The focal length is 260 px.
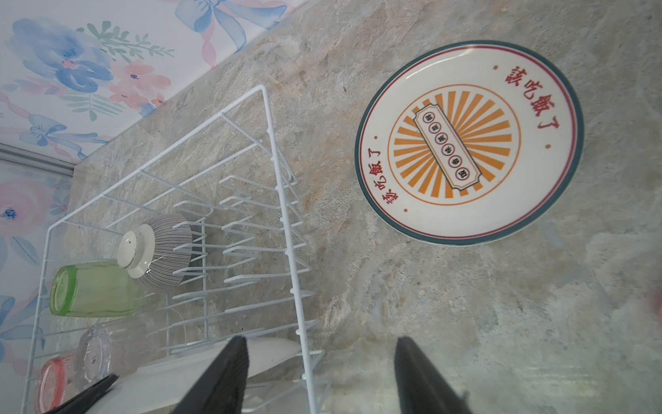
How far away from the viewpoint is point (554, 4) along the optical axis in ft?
0.820

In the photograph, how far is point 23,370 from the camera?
587 mm

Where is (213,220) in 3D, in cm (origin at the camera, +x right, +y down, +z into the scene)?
(-18.2, 1.9, 40.3)

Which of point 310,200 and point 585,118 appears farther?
point 310,200

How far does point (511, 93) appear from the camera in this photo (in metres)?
0.231

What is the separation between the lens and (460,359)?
23.3cm

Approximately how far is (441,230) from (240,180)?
0.903 feet

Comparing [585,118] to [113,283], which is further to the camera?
[113,283]

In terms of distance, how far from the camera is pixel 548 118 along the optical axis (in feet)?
0.701

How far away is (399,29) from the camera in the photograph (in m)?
0.319

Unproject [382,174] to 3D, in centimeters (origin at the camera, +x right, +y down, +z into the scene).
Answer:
(5.1, -3.2, 27.2)

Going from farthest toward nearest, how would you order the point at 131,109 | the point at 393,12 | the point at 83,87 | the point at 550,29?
the point at 131,109 > the point at 83,87 > the point at 393,12 > the point at 550,29

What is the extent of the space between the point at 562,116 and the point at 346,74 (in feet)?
0.747

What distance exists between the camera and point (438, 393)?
0.069 metres

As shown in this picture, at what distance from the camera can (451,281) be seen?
0.810 ft

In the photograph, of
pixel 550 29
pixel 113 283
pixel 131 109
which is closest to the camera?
pixel 550 29

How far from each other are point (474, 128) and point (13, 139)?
0.977m

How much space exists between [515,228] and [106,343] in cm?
41.2

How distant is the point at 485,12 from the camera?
0.910ft

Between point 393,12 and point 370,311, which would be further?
point 393,12

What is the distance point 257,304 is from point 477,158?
28.6 centimetres

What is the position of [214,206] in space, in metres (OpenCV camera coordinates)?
(-0.179, -0.001, 0.399)
